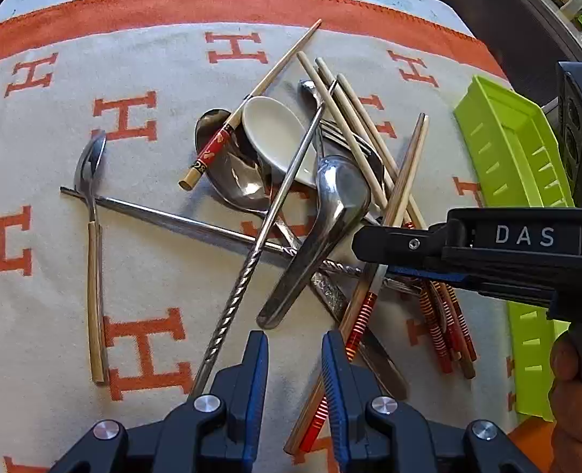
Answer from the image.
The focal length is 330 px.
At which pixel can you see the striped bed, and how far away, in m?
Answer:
I can't spot any striped bed.
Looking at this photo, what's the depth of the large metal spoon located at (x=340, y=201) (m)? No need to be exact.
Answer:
About 0.18 m
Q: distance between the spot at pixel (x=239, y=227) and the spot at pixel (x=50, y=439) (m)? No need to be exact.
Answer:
About 0.17 m
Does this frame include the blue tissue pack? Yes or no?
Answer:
No
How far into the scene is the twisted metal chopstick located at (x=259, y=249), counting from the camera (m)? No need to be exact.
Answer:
About 0.18 m
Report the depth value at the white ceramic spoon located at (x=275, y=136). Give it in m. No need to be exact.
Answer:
About 0.19 m
